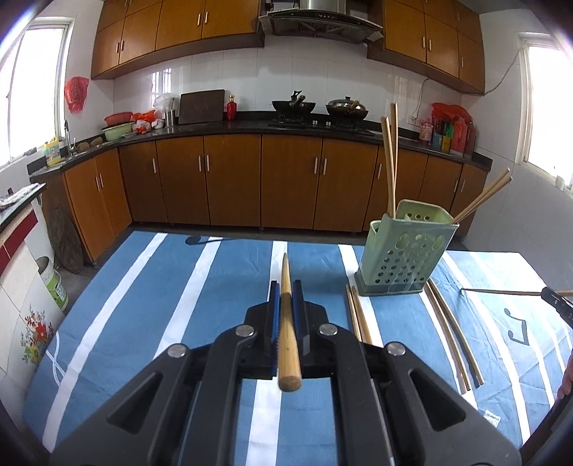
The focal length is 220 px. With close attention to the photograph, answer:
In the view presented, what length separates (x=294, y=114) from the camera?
137.1 centimetres

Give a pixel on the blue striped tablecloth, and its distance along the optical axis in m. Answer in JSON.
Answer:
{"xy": [161, 287], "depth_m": 0.309}

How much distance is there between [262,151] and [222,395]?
1.383 metres

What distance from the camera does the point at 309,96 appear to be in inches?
62.23

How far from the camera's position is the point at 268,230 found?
65.10 inches

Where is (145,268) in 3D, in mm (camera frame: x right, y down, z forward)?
(-256, 63, 339)

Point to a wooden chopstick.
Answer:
(287, 315)

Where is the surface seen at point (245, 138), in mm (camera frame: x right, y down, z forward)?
(-252, -589, 1260)

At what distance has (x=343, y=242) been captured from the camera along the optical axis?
157.1cm

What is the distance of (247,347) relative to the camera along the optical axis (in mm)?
71

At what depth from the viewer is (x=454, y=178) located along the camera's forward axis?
1.320 metres

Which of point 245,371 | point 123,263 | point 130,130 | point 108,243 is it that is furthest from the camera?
point 130,130

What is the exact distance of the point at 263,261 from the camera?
1.267ft

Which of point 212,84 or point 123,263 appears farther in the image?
point 212,84

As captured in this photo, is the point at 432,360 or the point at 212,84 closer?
the point at 432,360

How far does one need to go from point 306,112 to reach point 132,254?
141.6cm

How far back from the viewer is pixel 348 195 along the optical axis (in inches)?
57.30

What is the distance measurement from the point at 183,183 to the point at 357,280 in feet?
4.647

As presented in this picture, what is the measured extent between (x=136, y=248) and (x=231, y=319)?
272 millimetres
